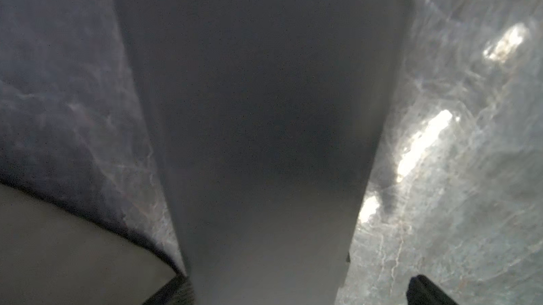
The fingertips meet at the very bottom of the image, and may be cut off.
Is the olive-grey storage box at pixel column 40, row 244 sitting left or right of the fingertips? left
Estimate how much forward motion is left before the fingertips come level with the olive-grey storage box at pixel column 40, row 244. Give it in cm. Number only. 1
